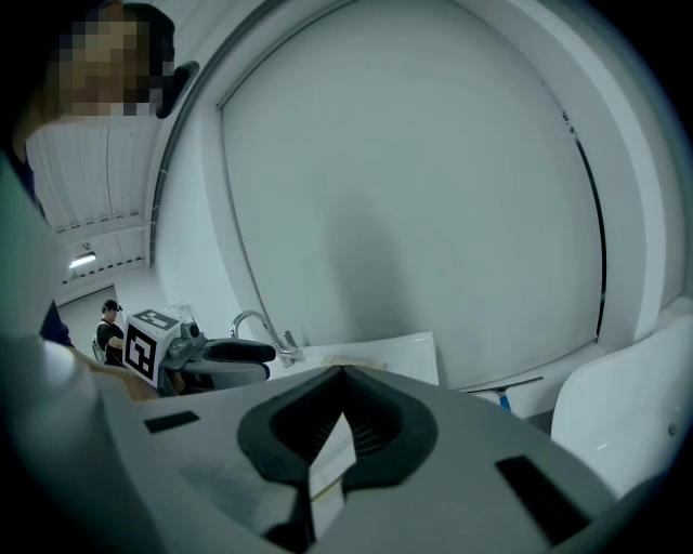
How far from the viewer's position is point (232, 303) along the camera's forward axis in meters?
0.701

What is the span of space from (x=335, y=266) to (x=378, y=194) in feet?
0.965

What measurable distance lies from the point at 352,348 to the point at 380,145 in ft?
2.138

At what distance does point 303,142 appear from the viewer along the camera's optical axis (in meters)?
0.526

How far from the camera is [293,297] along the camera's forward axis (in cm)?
73.0

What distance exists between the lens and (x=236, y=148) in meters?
0.671

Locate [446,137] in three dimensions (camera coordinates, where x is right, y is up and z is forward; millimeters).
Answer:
(296, 419, 353)

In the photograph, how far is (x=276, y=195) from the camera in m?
0.633

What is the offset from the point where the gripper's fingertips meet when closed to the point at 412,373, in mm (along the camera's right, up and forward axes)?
(161, -175, 237)

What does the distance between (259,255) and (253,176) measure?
0.397 meters

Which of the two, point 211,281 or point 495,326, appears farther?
point 211,281

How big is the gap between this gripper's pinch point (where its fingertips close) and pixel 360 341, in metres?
0.577

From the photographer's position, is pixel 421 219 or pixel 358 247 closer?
pixel 421 219

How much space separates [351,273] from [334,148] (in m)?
0.457

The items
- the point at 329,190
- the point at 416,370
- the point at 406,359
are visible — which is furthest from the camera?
the point at 329,190

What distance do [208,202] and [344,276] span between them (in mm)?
771

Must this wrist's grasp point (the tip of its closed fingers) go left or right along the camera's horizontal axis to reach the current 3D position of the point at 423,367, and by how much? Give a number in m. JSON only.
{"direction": "right", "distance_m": 0.188}

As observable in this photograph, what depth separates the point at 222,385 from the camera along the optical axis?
0.132 metres

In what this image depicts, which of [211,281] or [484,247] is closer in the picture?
[484,247]

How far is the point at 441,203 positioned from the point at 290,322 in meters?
0.805

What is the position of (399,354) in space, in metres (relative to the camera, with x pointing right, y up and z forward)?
(0.138, -0.203, 0.404)

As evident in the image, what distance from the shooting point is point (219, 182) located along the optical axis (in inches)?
26.60

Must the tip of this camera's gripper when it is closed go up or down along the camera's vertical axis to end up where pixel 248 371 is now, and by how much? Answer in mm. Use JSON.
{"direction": "down", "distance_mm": 50}

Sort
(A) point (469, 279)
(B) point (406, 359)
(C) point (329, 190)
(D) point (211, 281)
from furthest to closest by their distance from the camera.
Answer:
(D) point (211, 281)
(C) point (329, 190)
(A) point (469, 279)
(B) point (406, 359)

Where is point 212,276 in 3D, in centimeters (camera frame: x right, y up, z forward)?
(-71.9, 1.1, 73.2)

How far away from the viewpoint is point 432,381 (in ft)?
0.994

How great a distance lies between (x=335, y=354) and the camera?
0.493 meters
